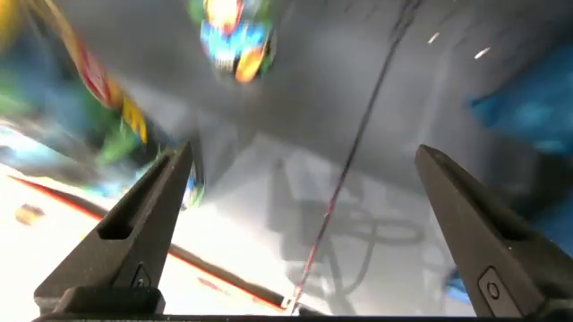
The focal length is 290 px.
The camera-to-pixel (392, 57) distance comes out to 33cm.
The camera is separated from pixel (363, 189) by 27cm.
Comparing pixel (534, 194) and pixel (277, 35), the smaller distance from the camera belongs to pixel (534, 194).
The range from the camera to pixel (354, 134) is 29cm.
